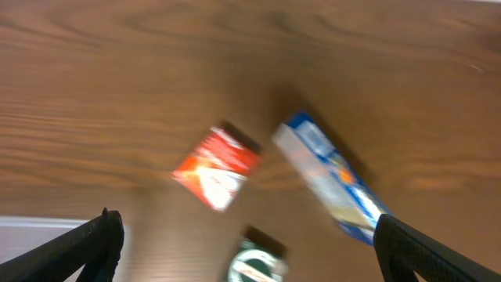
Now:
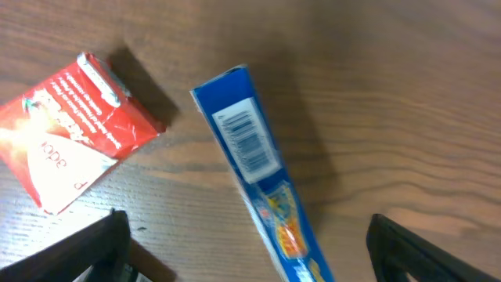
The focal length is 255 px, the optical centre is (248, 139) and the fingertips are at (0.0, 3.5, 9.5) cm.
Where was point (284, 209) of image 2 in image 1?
[340, 164]
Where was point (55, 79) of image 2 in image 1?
[205, 141]
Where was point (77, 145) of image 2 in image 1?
[226, 172]
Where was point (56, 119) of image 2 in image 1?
[213, 161]
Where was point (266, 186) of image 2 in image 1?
[328, 155]
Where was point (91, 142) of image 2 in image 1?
[233, 169]
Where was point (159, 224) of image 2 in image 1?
[266, 213]
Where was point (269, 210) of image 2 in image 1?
[333, 165]
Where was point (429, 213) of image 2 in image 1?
[436, 177]
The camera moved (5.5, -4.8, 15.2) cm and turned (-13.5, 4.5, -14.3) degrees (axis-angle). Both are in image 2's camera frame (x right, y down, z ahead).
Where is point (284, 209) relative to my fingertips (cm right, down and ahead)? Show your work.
Same point in image 1: (340, 164)
Lens distortion: small
With the camera's turn undone = (340, 164) rotated by (13.5, -4.5, 14.3) degrees = (316, 123)
Disparity in y = 123 - 209 = -86 px
Pixels from centre = 123 - 139 = -16 px
Depth = (focal length * move down - pixels from centre * move ahead) / disparity = (255 * (-4.8) - (-16) * 15.2) / (-86) = (-1224 - (-243.2)) / (-86) = -980.8 / (-86) = 11.4 cm
Right of the camera = (x - centre x) * depth / focal length = (284 - 248) * 11.4 / 255 = 1.6 cm
Down from the camera = (y - centre y) * depth / focal length = (209 - 139) * 11.4 / 255 = 3.1 cm
Offset = (right, down, depth) - fingertips = (1.6, 3.1, 11.4) - (0.0, 3.5, 9.5) = (1.6, -0.4, 1.9) cm
Between the fingers? no
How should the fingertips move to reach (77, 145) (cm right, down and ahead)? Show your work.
Same point in image 1: (226, 172)
Lens distortion: small
With the camera's turn undone = (226, 172) rotated by (13.5, -4.5, 14.3) degrees = (206, 103)
Disparity in x = 206 - 77 = 129 px
Pixels from centre = 206 - 248 = -42 px
Depth = (focal length * move right - pixels from centre * move ahead) / disparity = (255 * 5.5 - (-42) * 15.2) / 129 = (1402.5 - (-638.4)) / 129 = 2040.9 / 129 = 15.8 cm
Right of the camera = (x - centre x) * depth / focal length = (77 - 248) * 15.8 / 255 = -10.6 cm
Down from the camera = (y - centre y) * depth / focal length = (145 - 139) * 15.8 / 255 = 0.4 cm
Offset = (right, down, depth) - fingertips = (-10.6, 0.4, 15.8) - (0.0, 3.5, 9.5) = (-10.6, -3.1, 6.3) cm
Between the fingers? no
